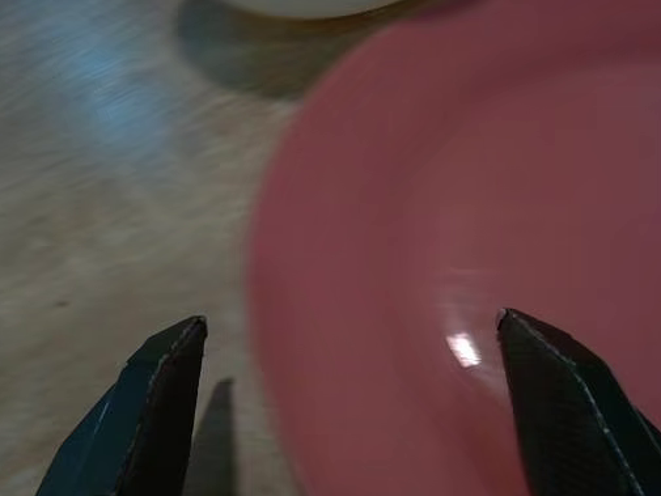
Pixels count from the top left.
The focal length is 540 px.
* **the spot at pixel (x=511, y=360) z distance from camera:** 10.7 centimetres
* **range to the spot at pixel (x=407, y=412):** 10.0 centimetres
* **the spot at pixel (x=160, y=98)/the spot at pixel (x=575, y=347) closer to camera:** The spot at pixel (x=575, y=347)
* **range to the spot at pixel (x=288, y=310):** 11.0 centimetres
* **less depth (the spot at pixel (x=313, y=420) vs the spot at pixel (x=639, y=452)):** The spot at pixel (x=639, y=452)
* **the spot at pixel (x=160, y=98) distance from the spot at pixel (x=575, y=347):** 13.8 centimetres
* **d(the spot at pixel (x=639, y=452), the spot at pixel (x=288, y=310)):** 6.3 centimetres
